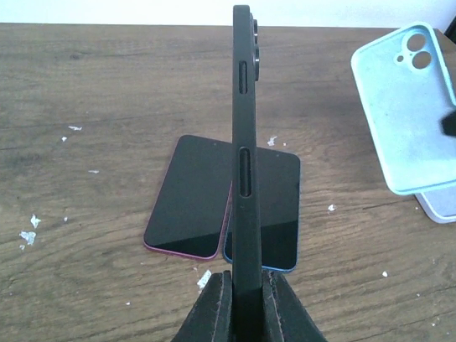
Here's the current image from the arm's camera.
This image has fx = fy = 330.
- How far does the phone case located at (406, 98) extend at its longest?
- 154 mm
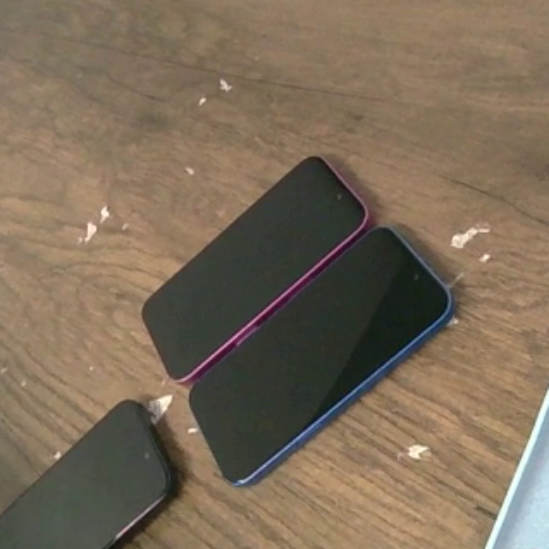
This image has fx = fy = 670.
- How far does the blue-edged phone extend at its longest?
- 146 mm
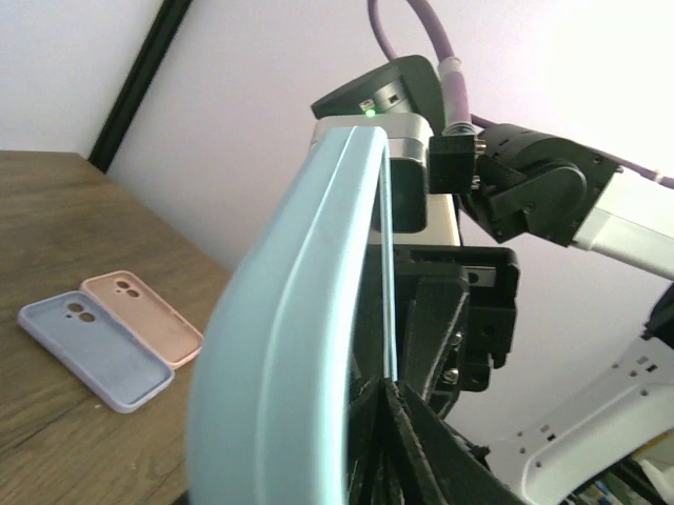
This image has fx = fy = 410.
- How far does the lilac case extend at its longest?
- 155 mm
